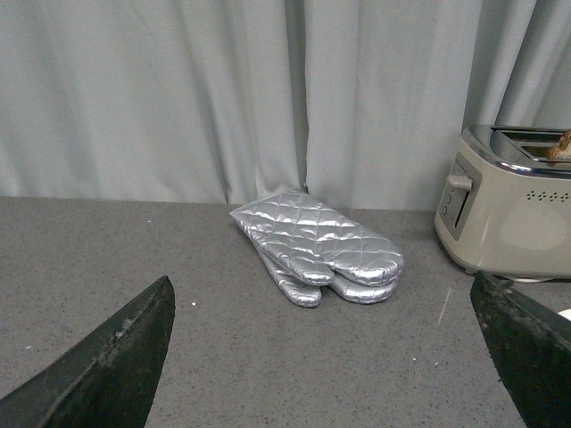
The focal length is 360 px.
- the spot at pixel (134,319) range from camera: 3.1 in
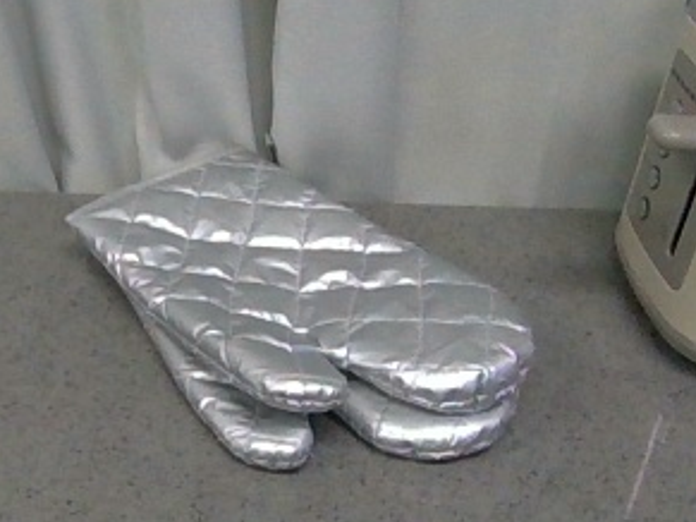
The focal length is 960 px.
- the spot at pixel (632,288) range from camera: 24.0 in
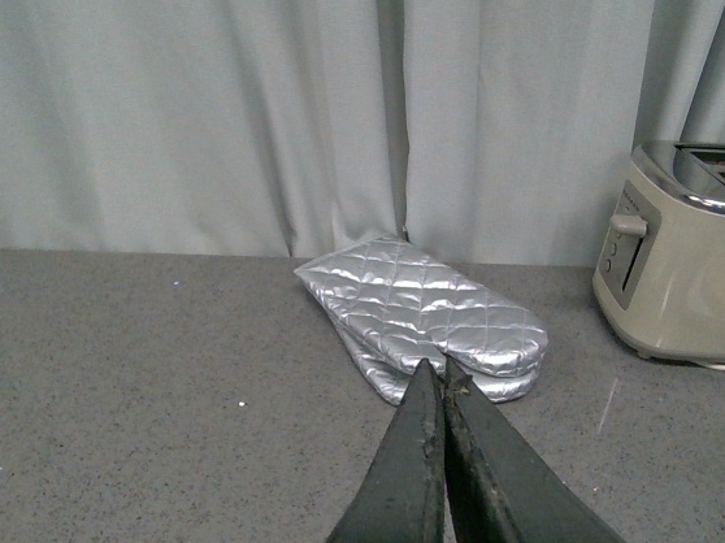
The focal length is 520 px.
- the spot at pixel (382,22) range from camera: 21.6 in
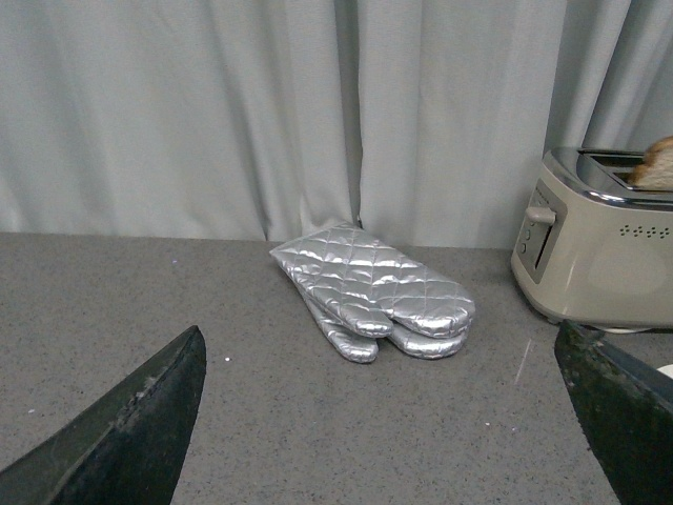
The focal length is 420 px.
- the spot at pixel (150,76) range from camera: 21.8 in
